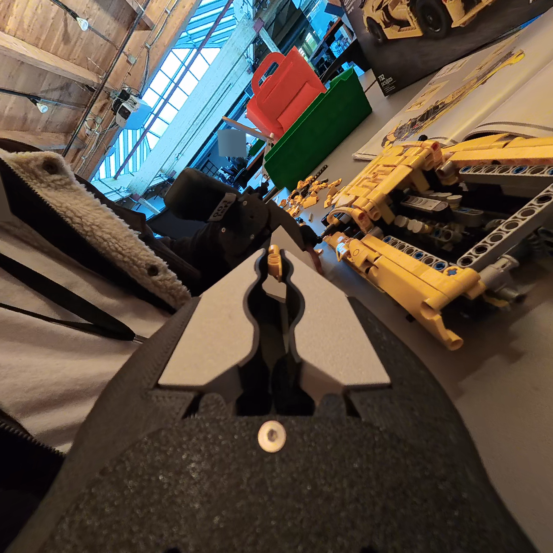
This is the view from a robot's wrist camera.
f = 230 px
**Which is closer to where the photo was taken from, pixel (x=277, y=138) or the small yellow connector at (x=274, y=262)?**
small yellow connector at (x=274, y=262)

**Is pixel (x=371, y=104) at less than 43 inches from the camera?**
Yes.

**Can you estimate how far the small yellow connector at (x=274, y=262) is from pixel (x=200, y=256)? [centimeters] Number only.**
26.5

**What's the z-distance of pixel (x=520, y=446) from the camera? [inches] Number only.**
3.7

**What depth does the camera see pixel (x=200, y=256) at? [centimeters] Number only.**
36.7

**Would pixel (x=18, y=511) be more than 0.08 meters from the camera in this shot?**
Yes.

